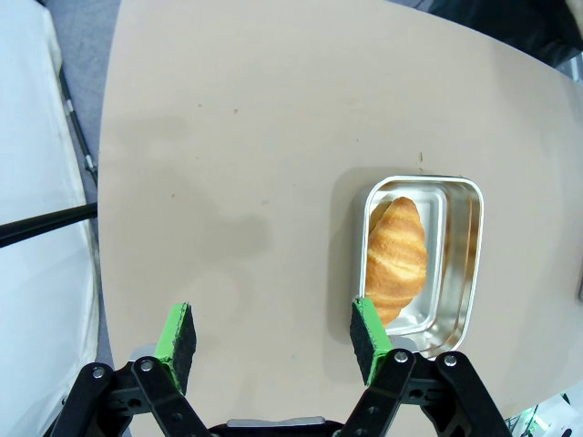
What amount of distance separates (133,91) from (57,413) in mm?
1446

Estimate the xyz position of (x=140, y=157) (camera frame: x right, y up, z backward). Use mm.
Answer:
(-137, 59, -276)

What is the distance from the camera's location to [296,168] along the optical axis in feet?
0.99

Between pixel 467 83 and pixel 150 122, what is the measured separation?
1.107 ft

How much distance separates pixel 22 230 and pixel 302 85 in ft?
2.13

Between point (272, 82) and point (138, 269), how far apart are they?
0.22m

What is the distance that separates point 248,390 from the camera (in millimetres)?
329

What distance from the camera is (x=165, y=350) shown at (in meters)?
0.10

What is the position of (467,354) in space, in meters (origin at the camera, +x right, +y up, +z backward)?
(0.236, -0.176, -0.373)

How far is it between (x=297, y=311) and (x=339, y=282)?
0.05m

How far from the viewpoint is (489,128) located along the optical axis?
0.33 metres

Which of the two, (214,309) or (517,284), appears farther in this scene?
(517,284)

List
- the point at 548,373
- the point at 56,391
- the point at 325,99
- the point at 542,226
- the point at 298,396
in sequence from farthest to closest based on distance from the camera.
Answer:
1. the point at 56,391
2. the point at 548,373
3. the point at 542,226
4. the point at 298,396
5. the point at 325,99

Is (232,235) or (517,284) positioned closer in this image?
(232,235)

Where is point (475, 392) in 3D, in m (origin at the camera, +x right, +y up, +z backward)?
(0.053, -0.049, -0.076)

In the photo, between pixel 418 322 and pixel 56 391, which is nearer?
pixel 418 322

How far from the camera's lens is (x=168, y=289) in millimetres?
299

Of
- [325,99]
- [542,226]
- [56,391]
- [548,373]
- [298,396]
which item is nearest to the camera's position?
[325,99]

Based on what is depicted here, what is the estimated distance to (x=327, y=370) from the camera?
1.118 ft

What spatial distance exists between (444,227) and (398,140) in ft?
0.35

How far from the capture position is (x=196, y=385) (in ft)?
1.05

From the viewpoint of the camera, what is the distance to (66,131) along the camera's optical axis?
984 millimetres

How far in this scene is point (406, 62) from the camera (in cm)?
30.0
